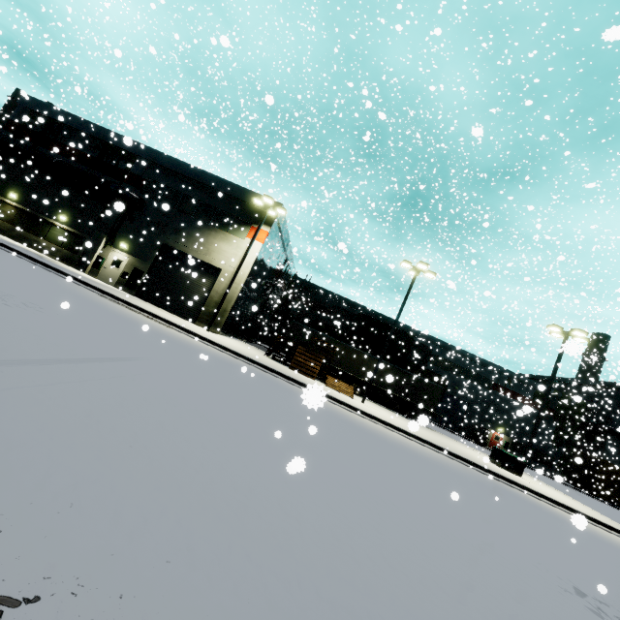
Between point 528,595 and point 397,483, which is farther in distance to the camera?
point 397,483

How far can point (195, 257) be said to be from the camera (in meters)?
23.3

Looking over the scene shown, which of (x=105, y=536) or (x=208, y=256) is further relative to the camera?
(x=208, y=256)

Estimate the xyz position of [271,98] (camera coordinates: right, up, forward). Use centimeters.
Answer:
(-56, 310, 454)

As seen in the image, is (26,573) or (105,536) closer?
(26,573)

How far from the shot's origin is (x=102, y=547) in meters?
2.07

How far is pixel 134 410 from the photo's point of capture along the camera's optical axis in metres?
4.36

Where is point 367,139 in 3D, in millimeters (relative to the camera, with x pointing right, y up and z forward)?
(1705, 5059, 9172)

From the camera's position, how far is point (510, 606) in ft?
12.1

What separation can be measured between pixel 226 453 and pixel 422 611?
2752 millimetres

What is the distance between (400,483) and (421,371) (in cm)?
2834

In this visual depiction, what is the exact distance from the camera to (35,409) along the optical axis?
3.30 metres

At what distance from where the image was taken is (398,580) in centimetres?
322

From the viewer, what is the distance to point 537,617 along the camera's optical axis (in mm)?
3744

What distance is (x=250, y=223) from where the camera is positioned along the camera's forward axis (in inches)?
936

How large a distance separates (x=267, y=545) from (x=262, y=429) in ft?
11.0

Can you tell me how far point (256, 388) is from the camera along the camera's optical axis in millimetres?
10023

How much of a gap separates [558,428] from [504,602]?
51633mm

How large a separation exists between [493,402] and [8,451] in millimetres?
50353

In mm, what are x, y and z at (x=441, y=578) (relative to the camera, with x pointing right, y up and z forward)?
(1536, -3145, 3627)

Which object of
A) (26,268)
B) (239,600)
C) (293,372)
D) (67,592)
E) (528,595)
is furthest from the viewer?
(293,372)

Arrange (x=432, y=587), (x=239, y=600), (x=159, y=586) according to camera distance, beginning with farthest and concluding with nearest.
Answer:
(x=432, y=587)
(x=239, y=600)
(x=159, y=586)

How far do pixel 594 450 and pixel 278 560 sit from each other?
2371 inches
